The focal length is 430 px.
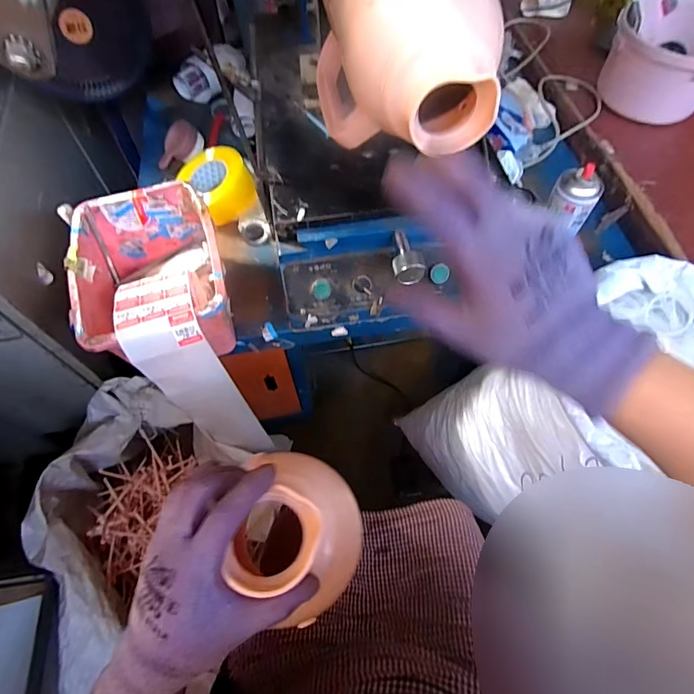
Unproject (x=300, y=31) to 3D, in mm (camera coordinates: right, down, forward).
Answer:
(-89, -606, 821)

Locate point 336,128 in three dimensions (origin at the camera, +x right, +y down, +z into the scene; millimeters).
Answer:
(-12, -236, 460)

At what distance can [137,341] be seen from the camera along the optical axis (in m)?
0.495

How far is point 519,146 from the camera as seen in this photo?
28.82 inches

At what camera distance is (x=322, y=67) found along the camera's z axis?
49.8 cm

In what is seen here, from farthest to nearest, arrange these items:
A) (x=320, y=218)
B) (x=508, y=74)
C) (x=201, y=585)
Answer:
(x=508, y=74)
(x=320, y=218)
(x=201, y=585)

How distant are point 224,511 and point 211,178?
0.618 m

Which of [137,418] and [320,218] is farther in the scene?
[137,418]

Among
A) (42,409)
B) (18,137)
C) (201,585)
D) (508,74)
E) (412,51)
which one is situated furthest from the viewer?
(508,74)

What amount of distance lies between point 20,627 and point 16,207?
0.622 m

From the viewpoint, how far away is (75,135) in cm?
83.5

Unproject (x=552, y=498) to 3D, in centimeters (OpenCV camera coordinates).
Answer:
(29.1, 21.4, 60.4)

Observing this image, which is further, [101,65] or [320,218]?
[101,65]

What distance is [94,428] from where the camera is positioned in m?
0.786

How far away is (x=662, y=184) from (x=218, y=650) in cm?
94.0

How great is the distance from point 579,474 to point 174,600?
19.59 inches

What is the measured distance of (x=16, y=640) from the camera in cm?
62.7

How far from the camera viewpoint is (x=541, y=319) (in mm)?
238

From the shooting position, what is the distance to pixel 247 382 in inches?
32.63

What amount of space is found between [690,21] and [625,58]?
0.502 feet

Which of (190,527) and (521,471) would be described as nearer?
(190,527)

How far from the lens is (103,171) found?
0.963m

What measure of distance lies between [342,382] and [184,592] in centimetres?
88.7
